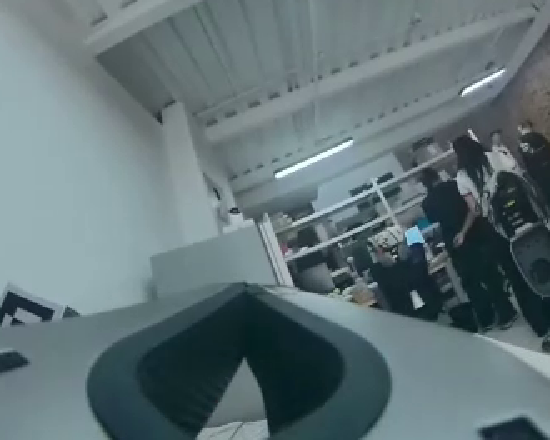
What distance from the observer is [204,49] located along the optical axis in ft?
5.10

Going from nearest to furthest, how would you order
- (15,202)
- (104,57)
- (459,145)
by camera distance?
1. (15,202)
2. (104,57)
3. (459,145)

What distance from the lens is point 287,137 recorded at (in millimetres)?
3344

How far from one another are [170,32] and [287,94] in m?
1.40

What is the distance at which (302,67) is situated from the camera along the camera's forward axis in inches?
83.85

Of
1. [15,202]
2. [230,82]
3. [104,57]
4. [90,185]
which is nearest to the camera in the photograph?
[15,202]

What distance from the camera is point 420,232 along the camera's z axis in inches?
116.55

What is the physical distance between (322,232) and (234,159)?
5.614ft

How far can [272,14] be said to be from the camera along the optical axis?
145.8 cm

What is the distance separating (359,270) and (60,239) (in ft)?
9.60

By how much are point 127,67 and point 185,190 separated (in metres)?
1.04

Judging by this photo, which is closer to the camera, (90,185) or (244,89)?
(90,185)

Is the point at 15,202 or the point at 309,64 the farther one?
the point at 309,64

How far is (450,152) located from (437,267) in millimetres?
2098

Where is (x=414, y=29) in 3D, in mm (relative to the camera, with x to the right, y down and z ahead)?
(1599, -1957, 2074)

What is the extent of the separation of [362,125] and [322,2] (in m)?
2.58

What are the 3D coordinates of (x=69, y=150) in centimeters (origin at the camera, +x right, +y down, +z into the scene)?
(-86.4, -25.0, 82.8)

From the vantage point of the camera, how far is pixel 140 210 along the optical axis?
126.6 cm

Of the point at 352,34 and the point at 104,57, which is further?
the point at 352,34

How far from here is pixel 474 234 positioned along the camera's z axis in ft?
5.95

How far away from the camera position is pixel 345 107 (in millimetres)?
3144

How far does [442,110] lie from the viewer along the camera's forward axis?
3.93 m

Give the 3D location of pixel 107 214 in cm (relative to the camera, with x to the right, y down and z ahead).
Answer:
(-73.9, 0.4, 98.9)
